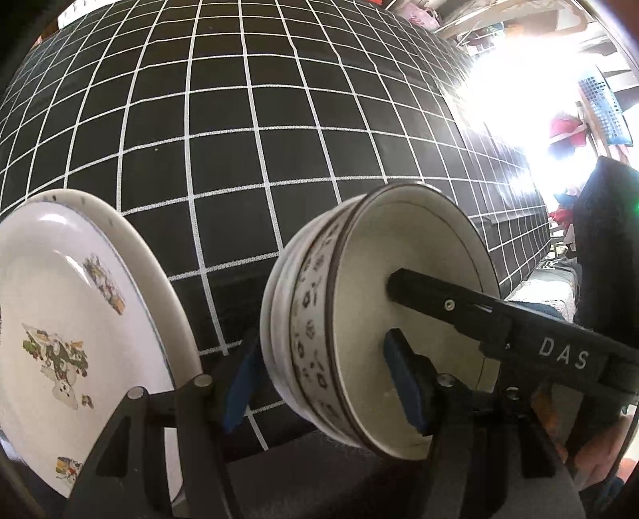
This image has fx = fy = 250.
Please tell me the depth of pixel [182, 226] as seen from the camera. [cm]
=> I'd estimate 13.7 centimetres.
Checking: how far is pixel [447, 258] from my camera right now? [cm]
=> About 14.2 centimetres from the camera.
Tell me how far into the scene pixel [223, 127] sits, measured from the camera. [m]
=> Pixel [223, 127] sits about 0.153 metres away.
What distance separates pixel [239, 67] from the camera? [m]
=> Close to 0.162 metres.
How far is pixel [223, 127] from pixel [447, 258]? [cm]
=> Straight line: 18.5 centimetres.
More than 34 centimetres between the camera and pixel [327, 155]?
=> No
